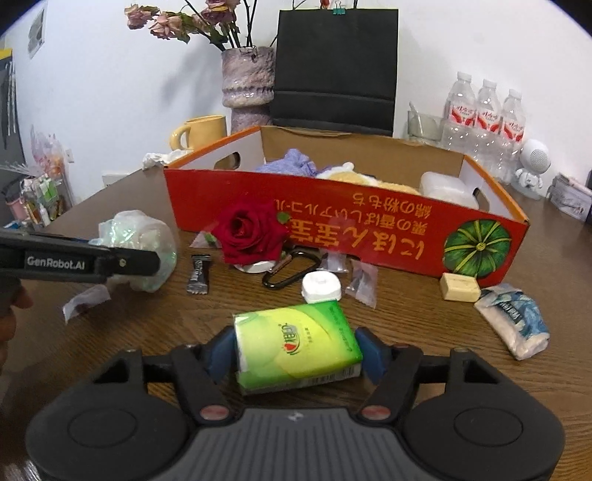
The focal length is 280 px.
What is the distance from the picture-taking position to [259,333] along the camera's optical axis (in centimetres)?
12.6

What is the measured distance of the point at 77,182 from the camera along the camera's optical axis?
1.16 meters

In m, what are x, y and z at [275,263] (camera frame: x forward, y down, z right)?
(0.222, -0.002, -0.018)

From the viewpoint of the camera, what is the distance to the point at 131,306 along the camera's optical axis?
187 mm

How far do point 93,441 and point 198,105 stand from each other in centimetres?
88.6

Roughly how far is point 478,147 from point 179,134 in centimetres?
64.8

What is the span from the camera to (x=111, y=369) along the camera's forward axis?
68 millimetres

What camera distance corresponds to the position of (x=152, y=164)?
0.49 m

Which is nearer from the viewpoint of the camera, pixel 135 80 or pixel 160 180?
pixel 160 180

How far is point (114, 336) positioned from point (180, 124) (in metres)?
0.82

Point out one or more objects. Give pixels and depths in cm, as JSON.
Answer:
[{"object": "tissue pack", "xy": [296, 344], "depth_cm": 12.4}, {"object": "red box", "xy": [344, 236], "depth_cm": 22.1}]

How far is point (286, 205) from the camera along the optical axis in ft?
0.72

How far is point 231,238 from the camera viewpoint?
0.20 meters

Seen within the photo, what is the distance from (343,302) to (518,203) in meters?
0.47

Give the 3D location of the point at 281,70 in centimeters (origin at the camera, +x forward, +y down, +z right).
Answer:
(47.1, -41.1, -3.3)

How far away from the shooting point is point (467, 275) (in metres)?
0.20

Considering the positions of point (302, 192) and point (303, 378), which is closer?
point (303, 378)

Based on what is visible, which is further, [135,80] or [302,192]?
[135,80]
